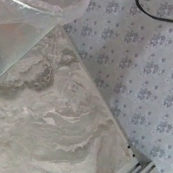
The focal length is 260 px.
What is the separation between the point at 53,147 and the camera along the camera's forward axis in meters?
0.627

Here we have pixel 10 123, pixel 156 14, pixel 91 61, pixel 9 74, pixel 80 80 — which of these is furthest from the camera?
pixel 91 61

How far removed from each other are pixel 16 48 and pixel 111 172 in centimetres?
42.3

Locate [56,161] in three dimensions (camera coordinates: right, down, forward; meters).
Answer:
(-0.071, 0.174, 0.614)

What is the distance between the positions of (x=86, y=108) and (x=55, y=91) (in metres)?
0.111

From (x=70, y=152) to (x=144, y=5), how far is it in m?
0.469

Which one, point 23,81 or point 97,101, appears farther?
point 97,101

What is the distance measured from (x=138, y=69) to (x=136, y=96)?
0.089 m

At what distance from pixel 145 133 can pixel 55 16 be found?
56.8 cm

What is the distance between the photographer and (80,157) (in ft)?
2.192

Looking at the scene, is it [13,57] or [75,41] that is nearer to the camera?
[13,57]

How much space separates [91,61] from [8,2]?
582mm

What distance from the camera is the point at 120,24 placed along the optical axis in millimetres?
833

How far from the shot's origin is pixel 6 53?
1.640ft

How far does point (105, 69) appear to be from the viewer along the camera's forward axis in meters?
0.901

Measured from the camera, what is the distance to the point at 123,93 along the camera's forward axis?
876 mm

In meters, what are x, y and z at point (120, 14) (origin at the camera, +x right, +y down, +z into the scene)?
(0.107, -0.226, 0.827)

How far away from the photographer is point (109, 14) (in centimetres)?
84.9

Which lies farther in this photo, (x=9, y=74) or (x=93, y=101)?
(x=93, y=101)

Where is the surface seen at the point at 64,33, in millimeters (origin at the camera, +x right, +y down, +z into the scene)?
(-75, -179, 879)

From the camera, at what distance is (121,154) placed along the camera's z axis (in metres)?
0.775

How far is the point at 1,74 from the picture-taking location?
59.4 centimetres

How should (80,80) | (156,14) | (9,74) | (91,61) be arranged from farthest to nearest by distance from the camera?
(91,61)
(80,80)
(156,14)
(9,74)
